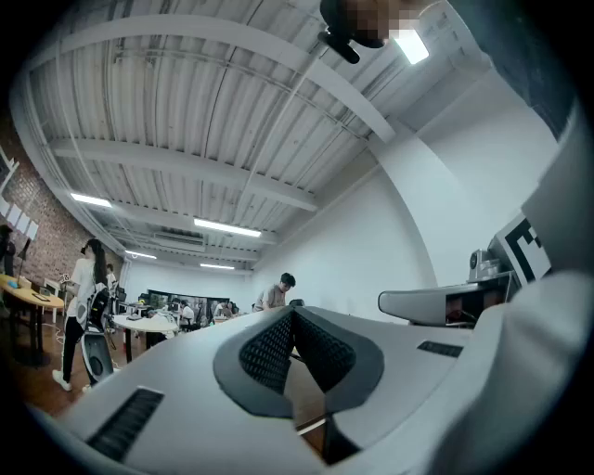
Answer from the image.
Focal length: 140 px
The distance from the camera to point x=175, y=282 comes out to 13.2 ft.
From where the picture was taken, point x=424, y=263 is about 3.8 ft away.
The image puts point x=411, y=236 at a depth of 4.3 ft.
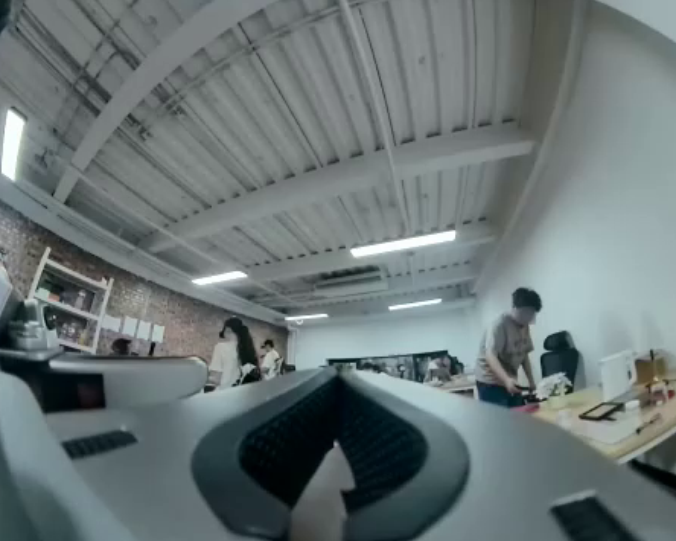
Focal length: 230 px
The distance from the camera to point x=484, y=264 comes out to 12.5 ft.
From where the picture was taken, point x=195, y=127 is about 5.6 ft away.
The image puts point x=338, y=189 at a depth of 7.1 ft.
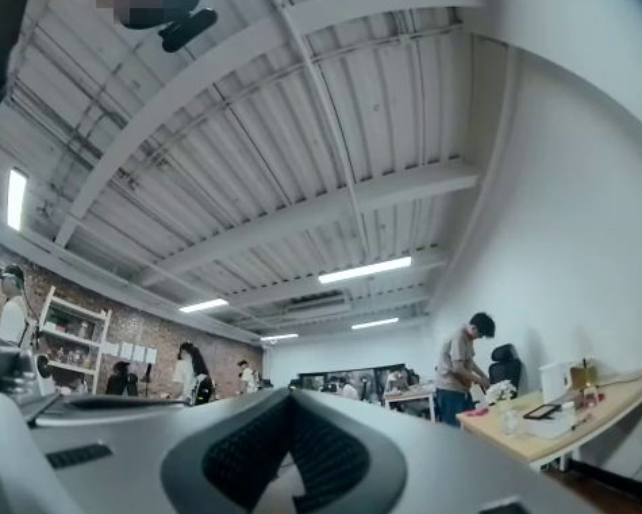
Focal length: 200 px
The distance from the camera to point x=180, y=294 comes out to 12.8 ft.
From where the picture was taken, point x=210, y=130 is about 5.1 ft away.
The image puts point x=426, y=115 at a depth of 5.5 ft.
